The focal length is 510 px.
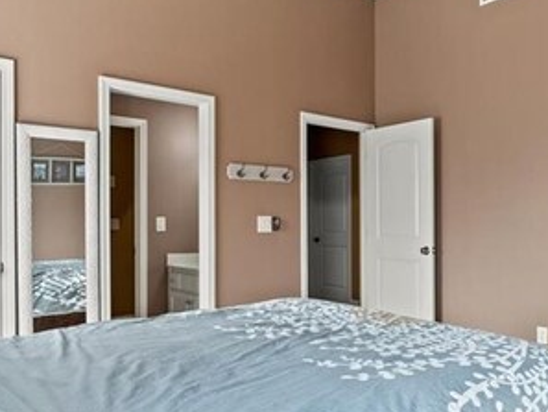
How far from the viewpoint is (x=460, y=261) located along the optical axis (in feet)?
13.7

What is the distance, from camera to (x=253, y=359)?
158 centimetres

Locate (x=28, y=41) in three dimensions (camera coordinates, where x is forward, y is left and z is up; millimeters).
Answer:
(3294, 1434, 973)

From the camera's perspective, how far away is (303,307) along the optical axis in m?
2.37

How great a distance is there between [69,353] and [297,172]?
286 centimetres

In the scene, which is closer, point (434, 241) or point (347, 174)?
point (434, 241)

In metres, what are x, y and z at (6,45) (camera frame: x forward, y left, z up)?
(3.22, 1.53, 0.93)

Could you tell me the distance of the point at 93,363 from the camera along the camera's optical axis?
1600 millimetres

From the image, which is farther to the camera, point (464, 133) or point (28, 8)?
point (464, 133)

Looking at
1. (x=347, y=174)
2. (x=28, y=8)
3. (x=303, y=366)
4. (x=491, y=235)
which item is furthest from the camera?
(x=347, y=174)

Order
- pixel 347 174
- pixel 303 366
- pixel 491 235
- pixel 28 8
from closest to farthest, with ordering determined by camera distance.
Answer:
pixel 303 366 < pixel 28 8 < pixel 491 235 < pixel 347 174

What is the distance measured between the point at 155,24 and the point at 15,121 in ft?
3.81

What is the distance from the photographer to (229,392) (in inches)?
50.6

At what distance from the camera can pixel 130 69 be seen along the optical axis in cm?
363

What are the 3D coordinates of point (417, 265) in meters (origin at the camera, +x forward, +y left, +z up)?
(4.31, -1.26, -0.51)

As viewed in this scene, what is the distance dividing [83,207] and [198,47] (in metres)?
1.45

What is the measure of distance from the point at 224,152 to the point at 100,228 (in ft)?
3.51

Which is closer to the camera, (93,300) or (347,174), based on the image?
(93,300)

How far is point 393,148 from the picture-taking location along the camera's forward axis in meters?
4.58

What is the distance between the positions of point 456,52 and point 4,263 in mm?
3660

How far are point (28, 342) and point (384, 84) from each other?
3.92 m

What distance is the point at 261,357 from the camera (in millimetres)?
1595

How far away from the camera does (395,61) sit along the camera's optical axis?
4785 mm
